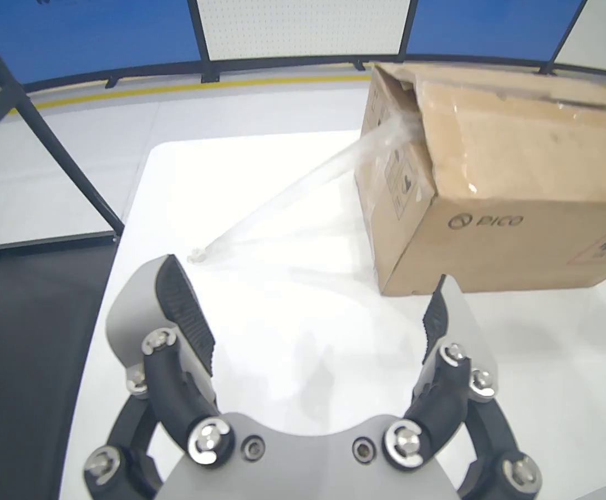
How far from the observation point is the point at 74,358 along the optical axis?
0.465 meters

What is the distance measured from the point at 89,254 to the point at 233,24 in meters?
1.998

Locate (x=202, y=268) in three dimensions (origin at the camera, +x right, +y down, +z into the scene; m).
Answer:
(-0.130, 0.024, 0.344)

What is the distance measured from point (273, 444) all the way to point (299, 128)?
72.50 inches

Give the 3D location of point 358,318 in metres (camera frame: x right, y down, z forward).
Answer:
(0.065, 0.080, 0.305)

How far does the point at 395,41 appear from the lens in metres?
2.003

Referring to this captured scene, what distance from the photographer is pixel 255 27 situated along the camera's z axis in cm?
186.7

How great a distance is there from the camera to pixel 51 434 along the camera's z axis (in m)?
0.386

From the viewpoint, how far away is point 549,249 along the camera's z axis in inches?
9.89

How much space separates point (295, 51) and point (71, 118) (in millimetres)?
1630

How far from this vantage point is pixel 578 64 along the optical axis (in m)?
2.151

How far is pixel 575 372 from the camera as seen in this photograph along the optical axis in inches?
10.35

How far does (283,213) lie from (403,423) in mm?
358

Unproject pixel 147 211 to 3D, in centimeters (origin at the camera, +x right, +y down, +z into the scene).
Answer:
(-23.6, -5.9, 40.1)

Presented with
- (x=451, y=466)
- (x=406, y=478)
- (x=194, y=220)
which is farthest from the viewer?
(x=194, y=220)

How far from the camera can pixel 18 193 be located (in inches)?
49.93

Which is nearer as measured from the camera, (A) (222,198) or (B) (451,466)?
(B) (451,466)

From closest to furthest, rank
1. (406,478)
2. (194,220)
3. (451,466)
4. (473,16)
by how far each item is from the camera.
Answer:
1. (406,478)
2. (451,466)
3. (194,220)
4. (473,16)

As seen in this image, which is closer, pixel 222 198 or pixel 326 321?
pixel 326 321

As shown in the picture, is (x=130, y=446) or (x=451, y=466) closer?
(x=130, y=446)

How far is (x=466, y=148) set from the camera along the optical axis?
20.6 cm

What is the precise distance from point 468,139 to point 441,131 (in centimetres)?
2.3
